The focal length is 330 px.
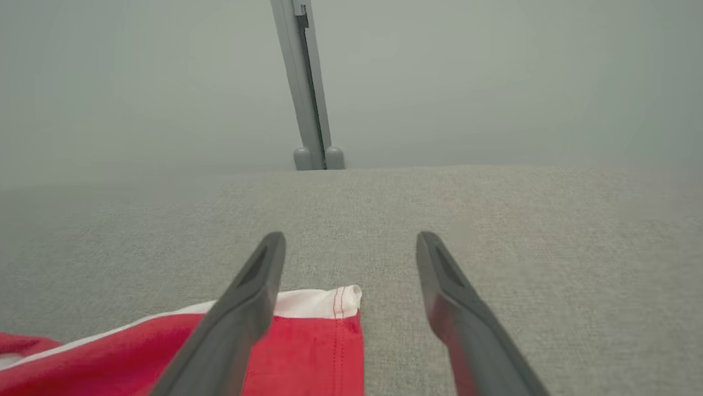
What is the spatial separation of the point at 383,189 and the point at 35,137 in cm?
92.9

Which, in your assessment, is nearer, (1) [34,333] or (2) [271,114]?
(1) [34,333]

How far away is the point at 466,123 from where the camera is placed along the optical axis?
25.53 inches

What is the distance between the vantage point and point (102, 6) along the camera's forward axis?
0.583m

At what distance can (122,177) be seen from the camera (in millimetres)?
811

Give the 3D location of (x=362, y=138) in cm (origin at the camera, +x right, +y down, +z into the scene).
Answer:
(2.1, -12.5, 69.2)

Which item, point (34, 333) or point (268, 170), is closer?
point (34, 333)

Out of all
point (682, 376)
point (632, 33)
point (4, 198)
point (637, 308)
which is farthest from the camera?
point (632, 33)

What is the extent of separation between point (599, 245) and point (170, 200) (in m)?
0.410

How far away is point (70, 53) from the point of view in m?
0.639

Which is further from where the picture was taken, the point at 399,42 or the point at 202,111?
the point at 202,111

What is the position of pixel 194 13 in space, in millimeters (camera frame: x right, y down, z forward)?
(-280, -328, 579)

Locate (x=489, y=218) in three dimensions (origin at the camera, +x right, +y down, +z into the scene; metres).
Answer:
(0.120, 0.018, 0.287)

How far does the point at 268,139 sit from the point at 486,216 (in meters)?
0.545

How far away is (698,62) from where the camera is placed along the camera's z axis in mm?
535

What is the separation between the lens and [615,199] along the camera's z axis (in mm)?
298

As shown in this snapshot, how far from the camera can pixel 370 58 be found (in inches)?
23.42

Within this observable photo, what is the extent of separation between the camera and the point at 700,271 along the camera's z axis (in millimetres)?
221

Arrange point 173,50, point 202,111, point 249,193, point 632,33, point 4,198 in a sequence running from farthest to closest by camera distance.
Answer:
point 202,111
point 173,50
point 632,33
point 4,198
point 249,193

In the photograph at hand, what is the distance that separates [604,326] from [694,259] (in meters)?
0.109

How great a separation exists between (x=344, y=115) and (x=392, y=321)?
524mm

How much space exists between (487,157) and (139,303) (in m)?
0.650

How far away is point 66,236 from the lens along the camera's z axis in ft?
1.045
